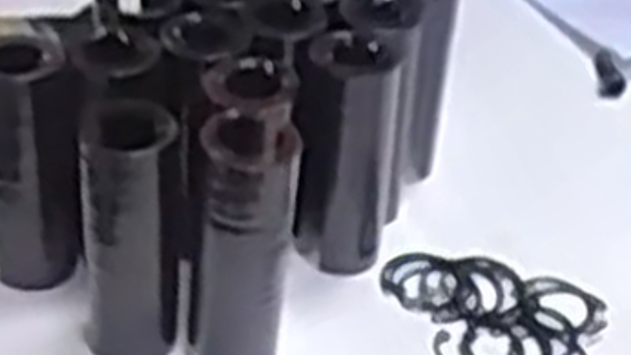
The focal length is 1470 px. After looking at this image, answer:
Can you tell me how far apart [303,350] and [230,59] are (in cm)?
12.0

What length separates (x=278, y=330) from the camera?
0.57 m

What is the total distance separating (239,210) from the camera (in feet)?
1.70

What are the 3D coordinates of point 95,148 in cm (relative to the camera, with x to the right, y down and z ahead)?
(-7.6, -1.0, 50.6)

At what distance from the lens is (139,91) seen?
1.786 feet

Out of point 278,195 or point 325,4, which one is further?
point 325,4

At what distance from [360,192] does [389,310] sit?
0.169 ft

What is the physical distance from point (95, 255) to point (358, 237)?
123mm

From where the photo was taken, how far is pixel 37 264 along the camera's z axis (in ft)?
1.97

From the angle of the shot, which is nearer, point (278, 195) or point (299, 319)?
point (278, 195)

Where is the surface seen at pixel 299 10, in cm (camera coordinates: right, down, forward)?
(-0.6, -6.8, 60.1)

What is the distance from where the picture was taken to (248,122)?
21.02 inches

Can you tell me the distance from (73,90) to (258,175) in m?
0.09

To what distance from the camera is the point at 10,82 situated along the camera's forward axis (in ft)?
1.76

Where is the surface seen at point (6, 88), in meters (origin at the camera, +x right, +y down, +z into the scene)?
(-0.113, -0.033, 0.538)

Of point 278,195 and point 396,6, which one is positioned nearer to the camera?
point 278,195

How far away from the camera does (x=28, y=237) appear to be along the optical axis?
589mm

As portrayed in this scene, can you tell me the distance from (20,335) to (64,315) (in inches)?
0.84

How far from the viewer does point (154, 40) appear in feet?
1.86

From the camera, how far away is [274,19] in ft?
1.95
